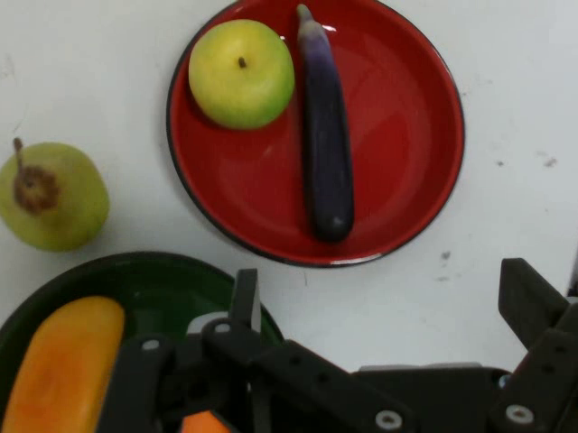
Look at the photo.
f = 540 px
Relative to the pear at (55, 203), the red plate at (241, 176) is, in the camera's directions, 11.0 cm to the right, 2.5 cm up and 10.1 cm forward.
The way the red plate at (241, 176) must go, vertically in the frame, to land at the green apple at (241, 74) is up.
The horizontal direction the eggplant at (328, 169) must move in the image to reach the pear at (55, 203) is left.
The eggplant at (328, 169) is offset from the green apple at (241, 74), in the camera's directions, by 6.6 cm to the right, 7.0 cm down and 1.1 cm forward.
